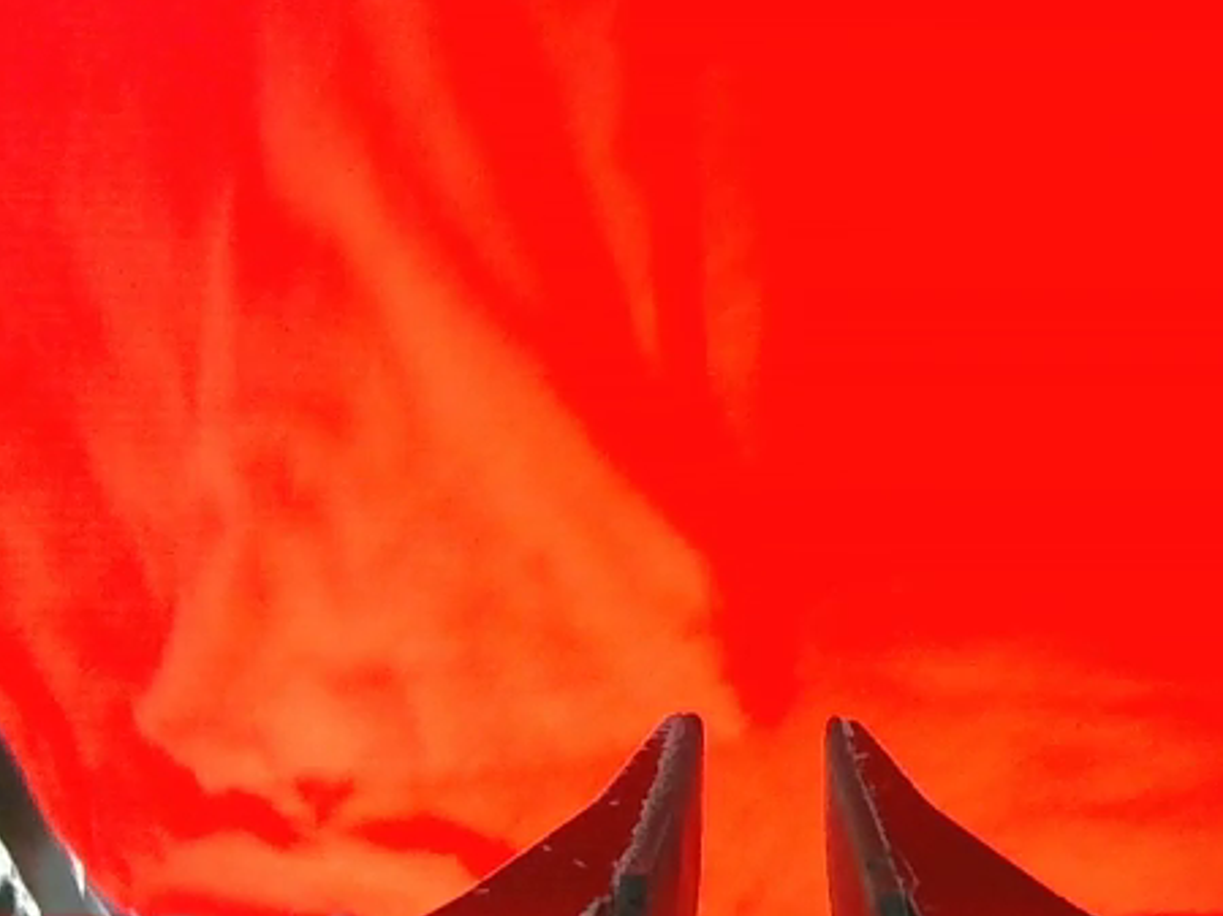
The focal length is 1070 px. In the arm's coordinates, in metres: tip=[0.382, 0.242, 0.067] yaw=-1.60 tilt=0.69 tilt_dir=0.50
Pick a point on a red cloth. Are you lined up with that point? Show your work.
Red cloth: at (449, 362)
Spot straight below the gripper: (872, 634)
Gap right in the picture ~ -0.086 m
Gap up in the picture ~ 0.047 m
Picture right, in the arm's axes = (cos(yaw), sin(yaw)) = (cos(-1.60), sin(-1.60)) = (-0.029, -1.000)
Picture up, in the arm's axes = (-sin(yaw), cos(yaw)) = (1.000, -0.029)
Move = gap right * picture right + gap up * picture up = -0.086 * (-0.029, -1.000) + 0.047 * (1.000, -0.029) = (0.049, 0.085) m
Goal = tip + move = (0.382, 0.242) + (0.049, 0.085) = (0.431, 0.327) m
Length of the move = sqrt(0.049**2 + 0.085**2) = 0.098 m
Lined up (within 0.02 m)? 0.098 >= 0.02, so no
